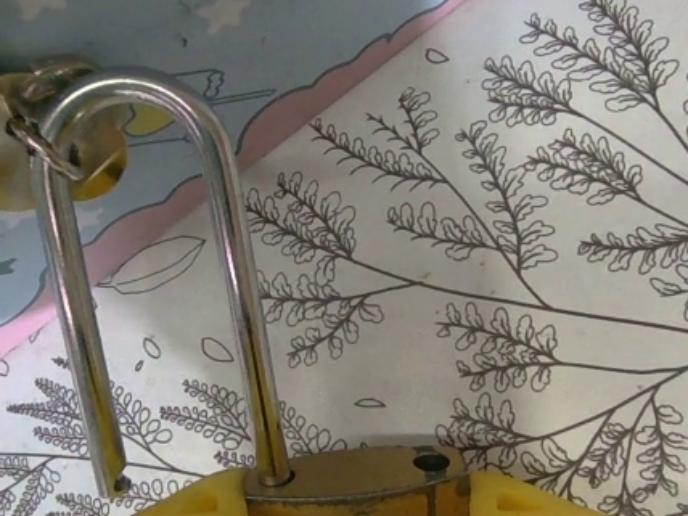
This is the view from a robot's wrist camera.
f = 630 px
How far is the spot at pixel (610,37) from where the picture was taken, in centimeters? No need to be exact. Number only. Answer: 10
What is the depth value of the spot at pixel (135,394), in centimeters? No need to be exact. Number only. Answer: 11
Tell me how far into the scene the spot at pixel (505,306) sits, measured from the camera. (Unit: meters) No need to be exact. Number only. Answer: 0.10
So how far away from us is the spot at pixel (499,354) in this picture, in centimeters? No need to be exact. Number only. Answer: 10
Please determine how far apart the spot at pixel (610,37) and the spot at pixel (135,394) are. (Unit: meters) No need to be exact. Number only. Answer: 0.10
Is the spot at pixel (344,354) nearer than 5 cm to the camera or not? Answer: no
